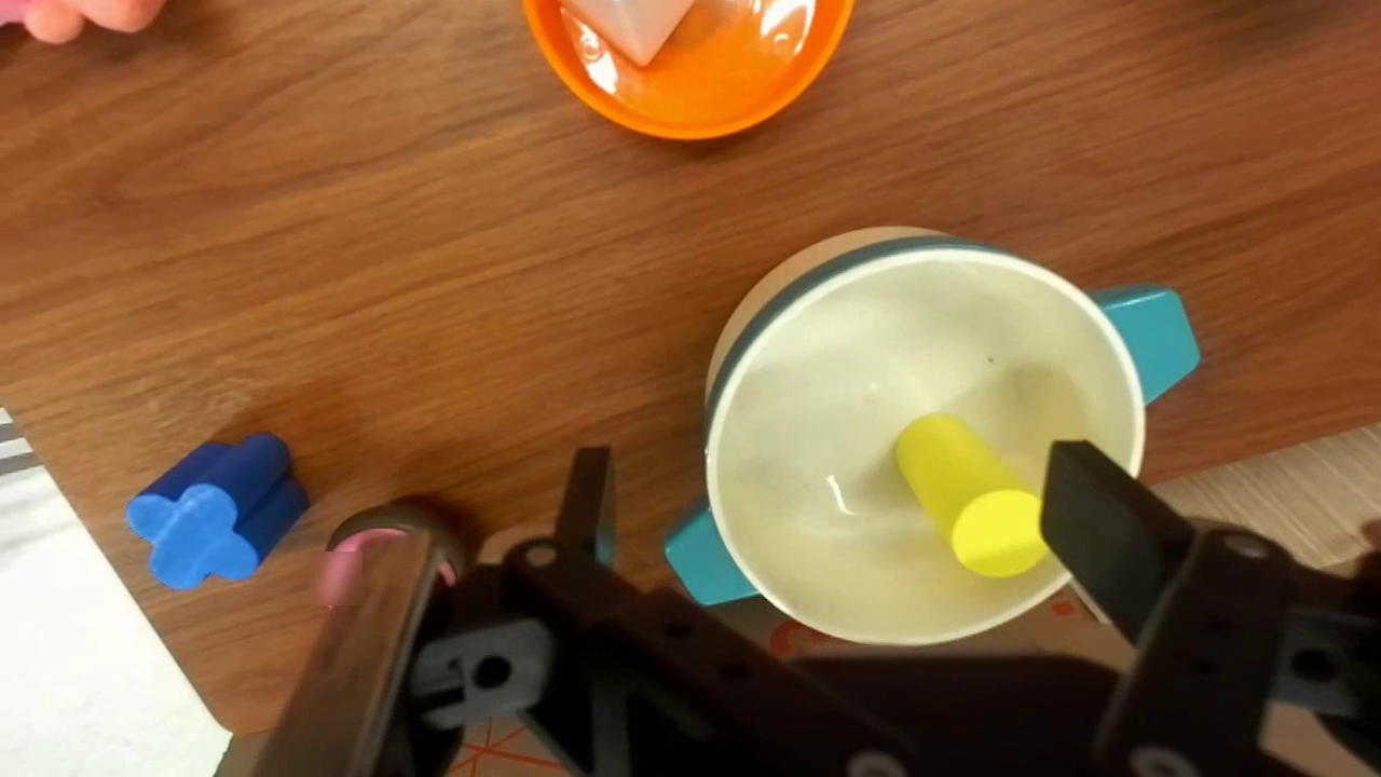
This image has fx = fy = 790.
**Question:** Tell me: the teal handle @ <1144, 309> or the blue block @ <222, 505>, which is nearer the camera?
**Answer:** the teal handle

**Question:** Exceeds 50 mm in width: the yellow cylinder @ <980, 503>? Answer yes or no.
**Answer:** no

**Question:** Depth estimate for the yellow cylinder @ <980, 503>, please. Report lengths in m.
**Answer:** 0.233 m.

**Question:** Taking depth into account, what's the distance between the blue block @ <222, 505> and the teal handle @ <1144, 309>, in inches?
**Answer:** Around 11.0 in.

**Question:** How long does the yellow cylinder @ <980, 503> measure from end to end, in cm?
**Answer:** It's about 6.2 cm long.

